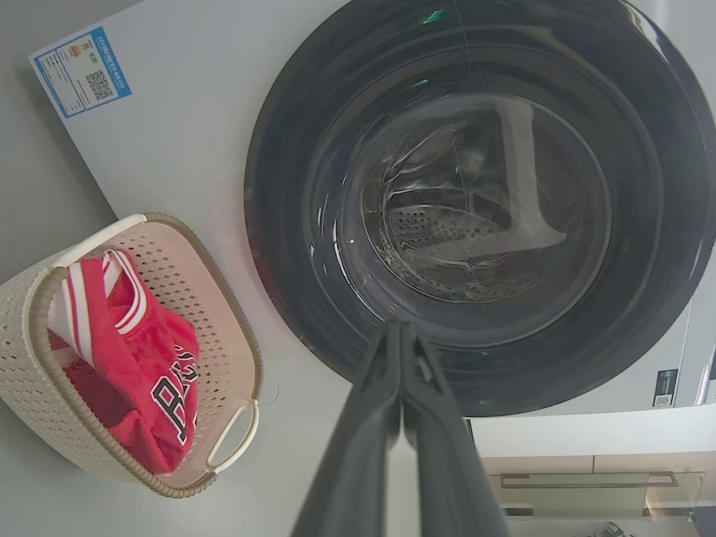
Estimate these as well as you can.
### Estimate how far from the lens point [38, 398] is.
about 311 millimeters

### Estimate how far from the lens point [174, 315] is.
about 488 millimeters

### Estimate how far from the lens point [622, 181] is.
about 353 millimeters

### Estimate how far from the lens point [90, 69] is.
about 409 millimeters

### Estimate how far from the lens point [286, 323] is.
about 480 millimeters

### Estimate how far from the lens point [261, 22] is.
about 353 millimeters

